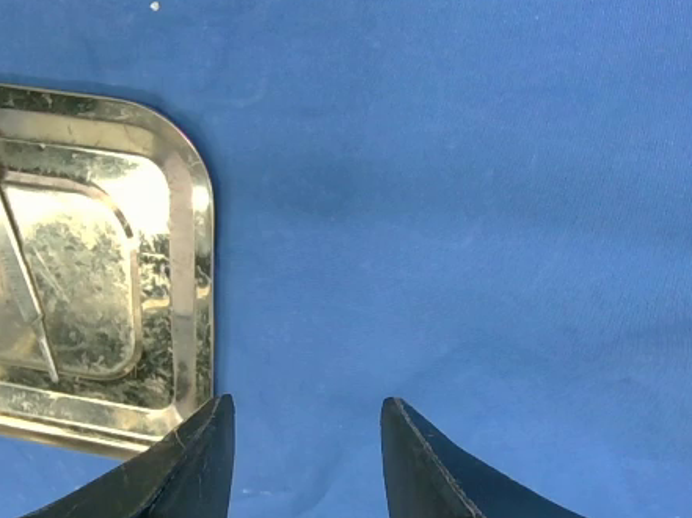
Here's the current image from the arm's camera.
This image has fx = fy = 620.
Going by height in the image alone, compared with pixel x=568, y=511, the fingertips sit higher.
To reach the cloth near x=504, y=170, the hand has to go right.
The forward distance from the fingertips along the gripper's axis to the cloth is 92mm.
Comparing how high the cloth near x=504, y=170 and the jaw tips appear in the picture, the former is higher.
